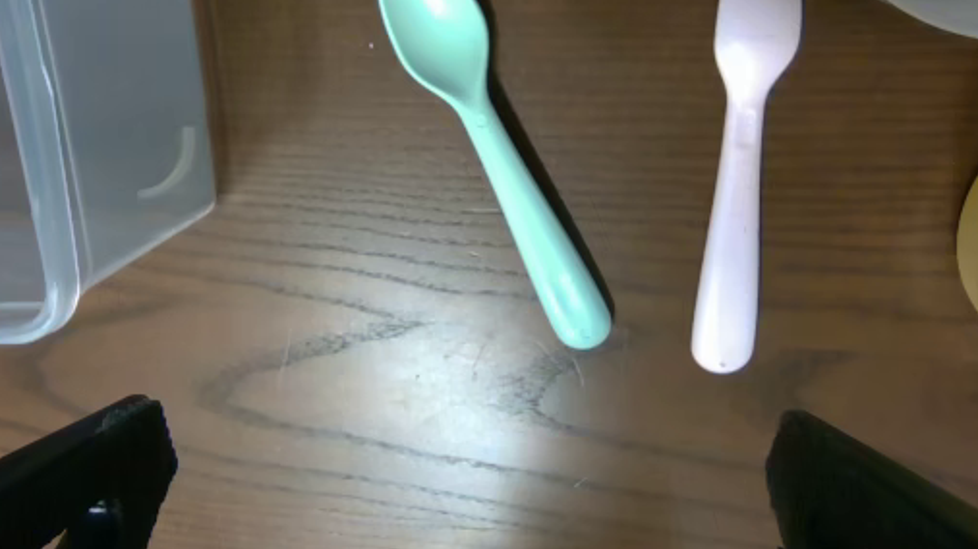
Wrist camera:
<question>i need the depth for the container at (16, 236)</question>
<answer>Close to 27.7 centimetres.</answer>
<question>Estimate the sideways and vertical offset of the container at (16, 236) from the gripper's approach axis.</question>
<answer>The gripper should go 19.8 centimetres to the left and 4.8 centimetres down.</answer>
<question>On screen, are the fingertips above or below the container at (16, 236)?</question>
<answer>The fingertips appear below the container at (16, 236) in the photo.</answer>
